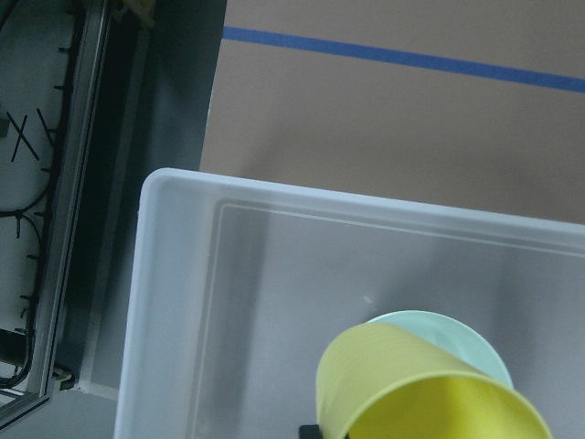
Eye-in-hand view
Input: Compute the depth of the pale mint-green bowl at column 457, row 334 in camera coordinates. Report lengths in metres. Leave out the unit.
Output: 0.307
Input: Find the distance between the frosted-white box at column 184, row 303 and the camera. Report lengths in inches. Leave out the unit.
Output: 12.5
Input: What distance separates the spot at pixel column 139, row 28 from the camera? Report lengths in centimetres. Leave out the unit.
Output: 121.0
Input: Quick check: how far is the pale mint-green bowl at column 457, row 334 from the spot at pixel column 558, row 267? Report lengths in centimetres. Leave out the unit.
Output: 8.7
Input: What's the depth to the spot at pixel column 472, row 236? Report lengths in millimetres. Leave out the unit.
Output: 310
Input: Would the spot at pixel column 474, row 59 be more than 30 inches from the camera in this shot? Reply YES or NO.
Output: NO.
